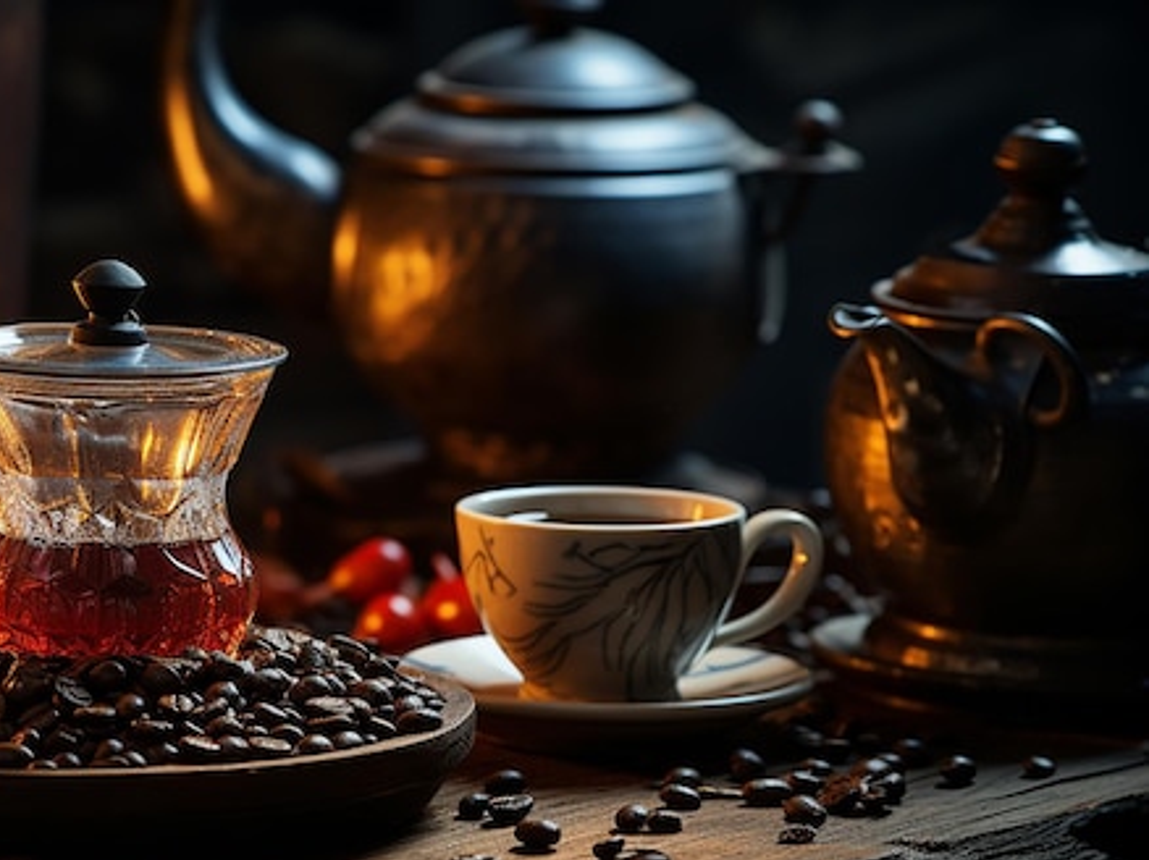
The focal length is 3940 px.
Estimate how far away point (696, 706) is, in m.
1.11
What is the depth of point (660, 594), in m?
1.09
